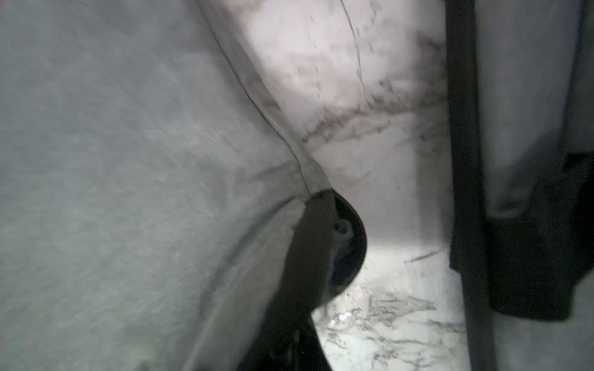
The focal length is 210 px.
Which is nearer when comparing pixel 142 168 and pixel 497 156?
pixel 497 156

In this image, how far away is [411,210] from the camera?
0.431 ft

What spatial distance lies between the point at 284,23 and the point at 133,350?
230 mm

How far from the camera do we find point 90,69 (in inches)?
5.15

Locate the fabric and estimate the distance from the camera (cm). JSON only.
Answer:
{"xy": [128, 160], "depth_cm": 13.2}

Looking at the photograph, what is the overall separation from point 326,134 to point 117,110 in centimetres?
13.4

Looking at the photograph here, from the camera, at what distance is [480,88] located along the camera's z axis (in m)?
0.091

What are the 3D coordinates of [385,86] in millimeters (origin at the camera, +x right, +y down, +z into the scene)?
(58, -57, 131)

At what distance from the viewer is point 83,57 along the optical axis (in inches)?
5.11

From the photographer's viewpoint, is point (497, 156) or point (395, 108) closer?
point (497, 156)

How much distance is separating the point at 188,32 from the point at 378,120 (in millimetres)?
127

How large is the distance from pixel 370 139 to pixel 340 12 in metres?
0.079

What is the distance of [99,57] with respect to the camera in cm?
12.9

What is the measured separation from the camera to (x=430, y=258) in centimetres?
13.0

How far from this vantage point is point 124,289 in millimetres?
138

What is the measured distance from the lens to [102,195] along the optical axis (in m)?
0.136

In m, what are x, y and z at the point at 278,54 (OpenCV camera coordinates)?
(-0.009, -0.080, 0.139)
